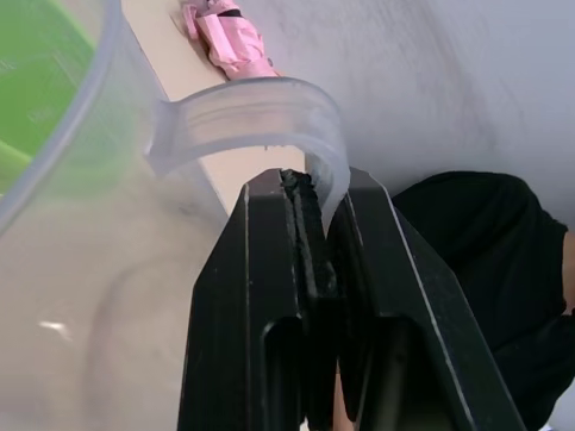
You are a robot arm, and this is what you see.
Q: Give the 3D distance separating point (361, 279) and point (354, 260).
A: Straight line: 0.3 cm.
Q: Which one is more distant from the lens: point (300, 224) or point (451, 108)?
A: Point (451, 108) is farther.
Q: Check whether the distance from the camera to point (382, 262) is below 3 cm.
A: nope
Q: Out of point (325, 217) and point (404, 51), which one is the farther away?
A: Farther: point (404, 51)
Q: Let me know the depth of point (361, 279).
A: That's 6.1 cm.
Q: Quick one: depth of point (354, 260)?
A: Around 6.3 cm.
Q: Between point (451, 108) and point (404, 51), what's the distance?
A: ~14.3 cm
